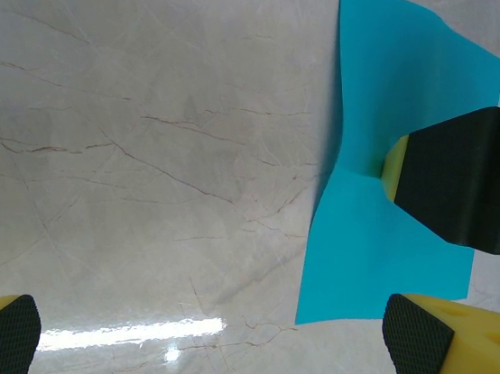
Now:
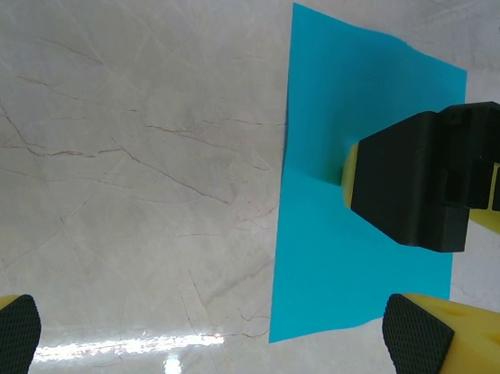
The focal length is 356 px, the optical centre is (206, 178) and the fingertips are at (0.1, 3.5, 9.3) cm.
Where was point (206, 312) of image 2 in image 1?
[207, 321]
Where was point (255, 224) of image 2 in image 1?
[262, 225]
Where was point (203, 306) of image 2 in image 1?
[204, 315]
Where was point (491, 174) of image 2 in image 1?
out of view
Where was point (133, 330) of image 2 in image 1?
[128, 343]
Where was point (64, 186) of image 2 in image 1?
[46, 186]
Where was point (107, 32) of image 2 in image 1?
[95, 7]
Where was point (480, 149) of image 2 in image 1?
out of view
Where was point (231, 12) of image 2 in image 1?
out of view
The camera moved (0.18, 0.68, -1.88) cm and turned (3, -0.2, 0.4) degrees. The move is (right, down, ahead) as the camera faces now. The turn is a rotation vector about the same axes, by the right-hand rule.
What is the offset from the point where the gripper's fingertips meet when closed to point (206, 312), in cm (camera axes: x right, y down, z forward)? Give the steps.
Match in image 1: (207, 321)
Lens distortion: small
Without the rotation = (207, 321) rotated by (-3, 0.2, -0.4) degrees = (209, 343)
Shift in y = 343 − 312 = 31 px
Pixels from centre = 343 − 178 = 165 px
Depth = (focal length × move down − pixels from centre × move ahead) / shift = (356 × 0.68 − 165 × (-1.88)) / 31 = (242.08 − (-310.2)) / 31 = 552.28 / 31 = 17.8 cm
Right of the camera = (x − centre x) × depth / focal length = (206 − 206) × 17.8 / 356 = 0.0 cm
Down from the camera = (y − centre y) × depth / focal length = (312 − 178) × 17.8 / 356 = 6.7 cm
From the fingertips = (right, down, depth) − fingertips = (0.0, 6.7, 17.8) − (0.1, 3.5, 9.3) = (-0.1, 3.2, 8.5) cm
Between the fingers? no
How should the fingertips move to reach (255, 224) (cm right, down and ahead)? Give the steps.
Match in image 1: (262, 225)
Lens distortion: small
Without the rotation = (262, 225) rotated by (-3, 0.2, -0.4) degrees = (264, 244)
Shift in y = 244 − 224 = 20 px
Pixels from centre = 244 − 178 = 66 px
Depth = (focal length × move down − pixels from centre × move ahead) / shift = (356 × 0.68 − 66 × (-1.88)) / 20 = (242.08 − (-124.08)) / 20 = 366.16 / 20 = 18.3 cm
Right of the camera = (x − centre x) × depth / focal length = (255 − 206) × 18.3 / 356 = 2.5 cm
Down from the camera = (y − centre y) × depth / focal length = (224 − 178) × 18.3 / 356 = 2.4 cm
From the fingertips = (right, down, depth) − fingertips = (2.5, 2.4, 18.3) − (0.1, 3.5, 9.3) = (2.4, -1.1, 9.0) cm
Between the fingers? no
